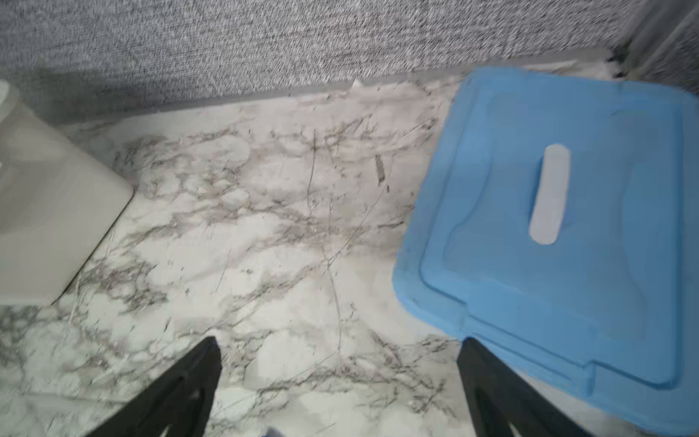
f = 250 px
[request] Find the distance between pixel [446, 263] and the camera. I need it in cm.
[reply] 25.5 centimetres
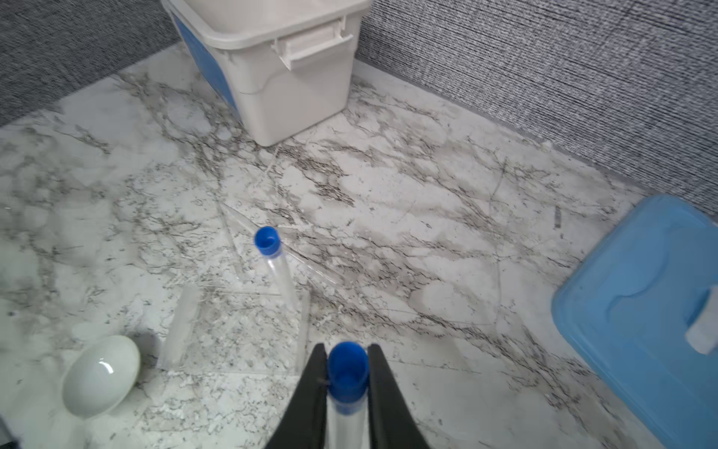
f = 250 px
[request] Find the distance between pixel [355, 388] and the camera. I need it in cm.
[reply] 8.2 centimetres
